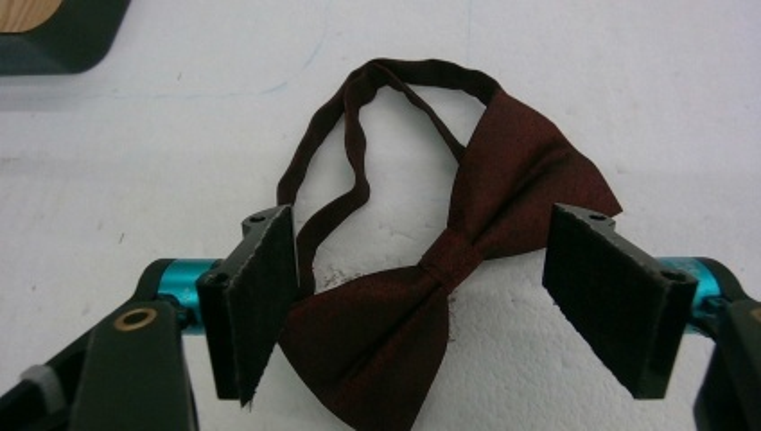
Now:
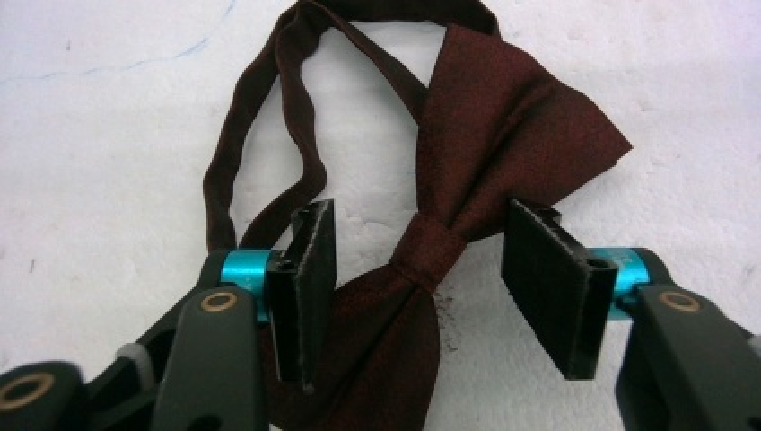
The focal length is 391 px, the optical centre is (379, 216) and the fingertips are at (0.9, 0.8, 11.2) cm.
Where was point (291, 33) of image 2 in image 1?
[357, 85]
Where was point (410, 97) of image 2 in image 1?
[450, 141]
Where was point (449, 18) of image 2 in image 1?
[476, 90]
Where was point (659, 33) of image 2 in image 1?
[635, 117]
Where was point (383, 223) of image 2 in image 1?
[407, 236]
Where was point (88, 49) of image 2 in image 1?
[194, 80]
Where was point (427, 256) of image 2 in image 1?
[452, 263]
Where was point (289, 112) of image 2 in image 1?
[348, 142]
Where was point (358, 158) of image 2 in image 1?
[393, 184]
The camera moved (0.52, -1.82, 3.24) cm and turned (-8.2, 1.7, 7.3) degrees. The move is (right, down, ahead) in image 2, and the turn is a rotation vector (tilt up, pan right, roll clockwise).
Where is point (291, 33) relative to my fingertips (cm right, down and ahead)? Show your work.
Match in image 1: (357, 85)
Lens distortion: small
Without the rotation = (357, 85) rotated by (8.2, -1.7, -7.3) degrees = (322, 24)
Shift in x = 322 - 291 = 31 px
Pixels from centre = 322 - 379 = -57 px
Depth = (focal length * move right - pixels from centre * move ahead) / shift = (391 * 0.52 - (-57) * 3.24) / 31 = (203.32 - (-184.68)) / 31 = 388 / 31 = 12.5 cm
Right of the camera = (x - centre x) * depth / focal length = (291 - 379) * 12.5 / 391 = -2.8 cm
Down from the camera = (y - centre y) * depth / focal length = (33 - 216) * 12.5 / 391 = -5.9 cm
Offset = (right, down, depth) - fingertips = (-2.8, -5.9, 12.5) - (0.9, 0.8, 11.2) = (-3.7, -6.7, 1.3) cm
Between the fingers? no
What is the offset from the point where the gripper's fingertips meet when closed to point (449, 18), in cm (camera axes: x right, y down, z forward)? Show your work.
Match in image 1: (476, 90)
Lens distortion: small
Without the rotation = (476, 90) rotated by (8.2, -1.7, -7.3) degrees = (448, 14)
Shift in y = 14 - 18 = -4 px, too small to triangulate
Estimated depth ~ 13.2 cm
Right of the camera = (x - centre x) * depth / focal length = (449 - 379) * 13.2 / 391 = 2.4 cm
Down from the camera = (y - centre y) * depth / focal length = (18 - 216) * 13.2 / 391 = -6.7 cm
Offset = (right, down, depth) - fingertips = (2.4, -6.7, 13.2) - (0.9, 0.8, 11.2) = (1.5, -7.5, 2.0) cm
Between the fingers? no
